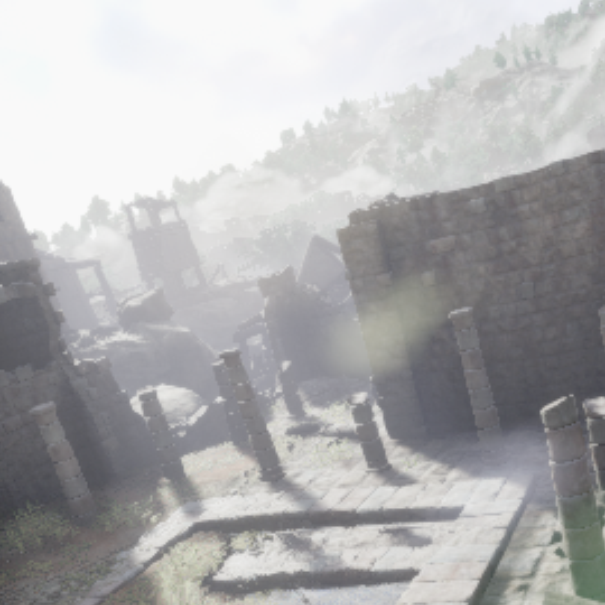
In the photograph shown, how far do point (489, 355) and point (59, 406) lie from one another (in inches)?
515

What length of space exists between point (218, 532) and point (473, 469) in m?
6.62

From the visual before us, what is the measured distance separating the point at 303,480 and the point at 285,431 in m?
6.18

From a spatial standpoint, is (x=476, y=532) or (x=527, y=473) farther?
(x=527, y=473)

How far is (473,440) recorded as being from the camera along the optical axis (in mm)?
19608

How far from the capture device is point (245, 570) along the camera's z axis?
15.9 meters

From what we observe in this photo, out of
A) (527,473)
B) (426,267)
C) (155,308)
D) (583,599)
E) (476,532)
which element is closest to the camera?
(583,599)

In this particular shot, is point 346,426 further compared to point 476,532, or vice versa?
point 346,426

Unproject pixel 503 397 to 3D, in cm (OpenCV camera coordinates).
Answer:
(581, 276, 1984)

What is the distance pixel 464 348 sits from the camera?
16997 millimetres

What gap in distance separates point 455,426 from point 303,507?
6.14m

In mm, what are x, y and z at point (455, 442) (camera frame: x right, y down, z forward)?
(4438, 4047, 19830)

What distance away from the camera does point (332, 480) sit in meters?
19.4

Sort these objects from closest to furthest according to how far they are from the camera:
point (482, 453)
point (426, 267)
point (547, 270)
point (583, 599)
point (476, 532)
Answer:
point (583, 599), point (476, 532), point (482, 453), point (547, 270), point (426, 267)

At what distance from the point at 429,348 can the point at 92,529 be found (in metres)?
10.3

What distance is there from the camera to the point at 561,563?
11.3m

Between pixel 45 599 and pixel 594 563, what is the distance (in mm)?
12056

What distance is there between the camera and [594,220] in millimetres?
17795

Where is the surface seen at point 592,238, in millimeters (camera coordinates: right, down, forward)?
(7542, -1644, 17894)

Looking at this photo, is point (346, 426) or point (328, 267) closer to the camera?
point (346, 426)

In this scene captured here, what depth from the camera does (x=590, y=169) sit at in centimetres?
1769

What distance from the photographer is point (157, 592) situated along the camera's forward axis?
51.4ft

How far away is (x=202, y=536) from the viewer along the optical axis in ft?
59.2
